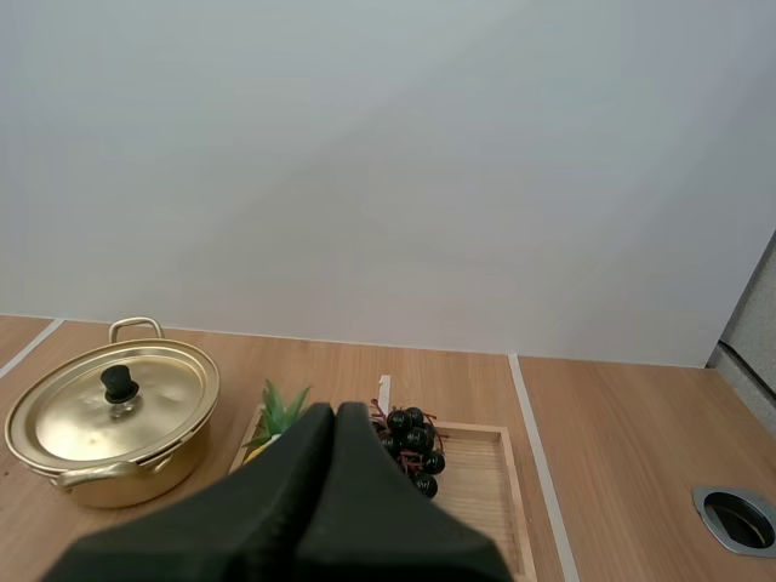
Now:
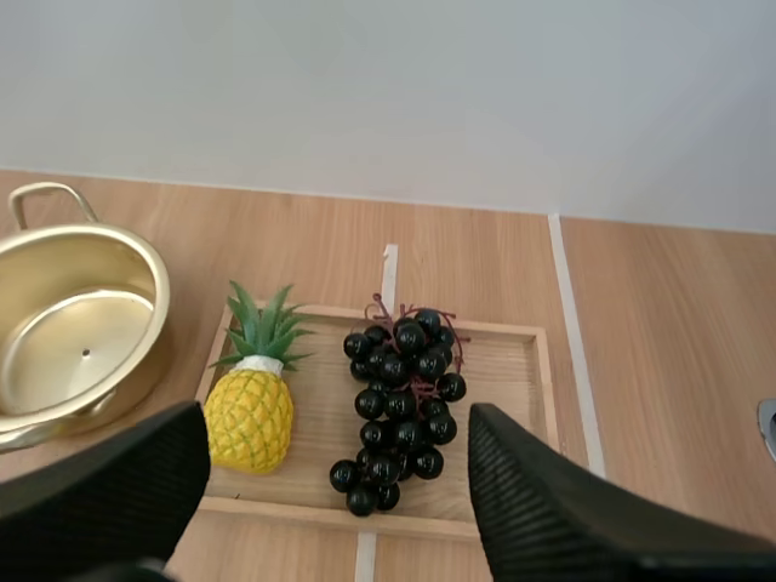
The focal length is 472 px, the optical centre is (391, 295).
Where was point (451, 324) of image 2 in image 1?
[433, 423]
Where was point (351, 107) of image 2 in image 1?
[356, 273]
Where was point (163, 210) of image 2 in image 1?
[207, 350]
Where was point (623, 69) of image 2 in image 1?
[538, 245]
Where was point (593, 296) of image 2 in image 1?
[548, 410]
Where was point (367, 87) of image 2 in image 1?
[369, 259]
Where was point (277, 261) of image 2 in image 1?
[295, 385]
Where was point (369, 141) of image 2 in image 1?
[369, 297]
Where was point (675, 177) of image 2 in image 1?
[597, 321]
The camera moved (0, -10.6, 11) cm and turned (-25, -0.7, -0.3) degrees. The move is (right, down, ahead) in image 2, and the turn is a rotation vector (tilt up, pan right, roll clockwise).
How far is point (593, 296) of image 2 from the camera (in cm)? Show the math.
Same point in image 1: (548, 410)
Lens distortion: small
With the camera's turn undone = (548, 410) rotated by (25, 0.7, 0.3) degrees = (553, 202)
Disparity in y = 202 - 296 = -94 px
Pixels from centre = 202 - 295 = -93 px
Depth = (focal length × move down - pixels from centre × move ahead) / disparity = (472 × (-10.6) - (-93) × 11) / (-94) = (-5003.2 - (-1023)) / (-94) = -3980.2 / (-94) = 42.3 cm
